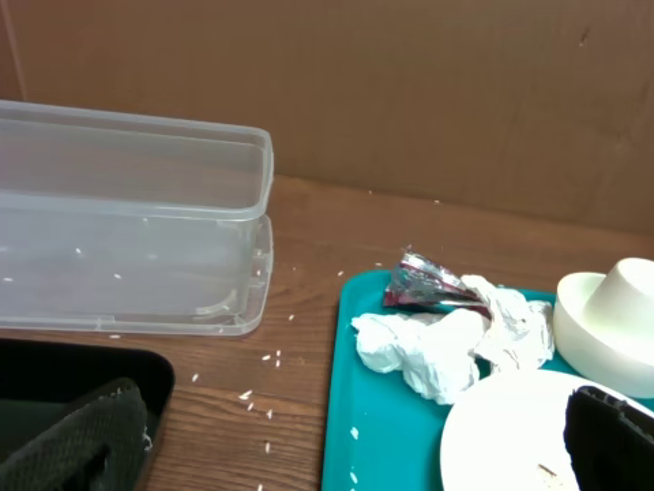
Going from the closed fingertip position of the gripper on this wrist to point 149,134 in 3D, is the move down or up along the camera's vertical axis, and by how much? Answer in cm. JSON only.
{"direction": "up", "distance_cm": 13.8}

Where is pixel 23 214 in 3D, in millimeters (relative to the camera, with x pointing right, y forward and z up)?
(-187, 286, 19)

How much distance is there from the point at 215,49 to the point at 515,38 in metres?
0.359

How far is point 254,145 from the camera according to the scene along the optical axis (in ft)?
1.408

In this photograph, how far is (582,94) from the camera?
0.526m

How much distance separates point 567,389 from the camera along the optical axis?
0.993 feet

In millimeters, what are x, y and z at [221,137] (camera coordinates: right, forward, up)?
(-99, 427, 103)

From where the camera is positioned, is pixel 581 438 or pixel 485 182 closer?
pixel 581 438

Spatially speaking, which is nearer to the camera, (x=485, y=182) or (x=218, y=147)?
(x=218, y=147)

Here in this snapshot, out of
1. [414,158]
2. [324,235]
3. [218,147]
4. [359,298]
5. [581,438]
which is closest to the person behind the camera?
[581,438]

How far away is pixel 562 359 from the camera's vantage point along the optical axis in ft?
1.161

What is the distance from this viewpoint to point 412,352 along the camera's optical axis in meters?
0.301

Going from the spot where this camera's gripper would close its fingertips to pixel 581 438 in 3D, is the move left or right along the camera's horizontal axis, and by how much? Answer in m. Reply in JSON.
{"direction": "right", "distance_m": 0.046}

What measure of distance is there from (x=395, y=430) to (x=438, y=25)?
1.457 ft

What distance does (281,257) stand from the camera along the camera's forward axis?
1.465ft

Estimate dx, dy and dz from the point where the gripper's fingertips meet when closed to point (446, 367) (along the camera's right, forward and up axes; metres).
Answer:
(0.074, 0.196, -0.047)

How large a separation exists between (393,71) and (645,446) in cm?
53.2

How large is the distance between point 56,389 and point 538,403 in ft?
1.012

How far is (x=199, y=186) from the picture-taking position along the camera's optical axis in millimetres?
451

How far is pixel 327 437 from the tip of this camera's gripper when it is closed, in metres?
0.181

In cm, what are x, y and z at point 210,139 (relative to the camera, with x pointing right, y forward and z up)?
(-11.0, 42.9, 10.0)

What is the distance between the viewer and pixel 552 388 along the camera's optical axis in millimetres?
303

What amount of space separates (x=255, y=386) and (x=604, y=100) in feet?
1.740

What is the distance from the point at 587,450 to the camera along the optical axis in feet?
0.275

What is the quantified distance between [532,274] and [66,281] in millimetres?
435

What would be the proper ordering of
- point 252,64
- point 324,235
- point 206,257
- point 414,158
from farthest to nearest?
point 414,158, point 252,64, point 324,235, point 206,257

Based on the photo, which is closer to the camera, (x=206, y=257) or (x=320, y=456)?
(x=320, y=456)
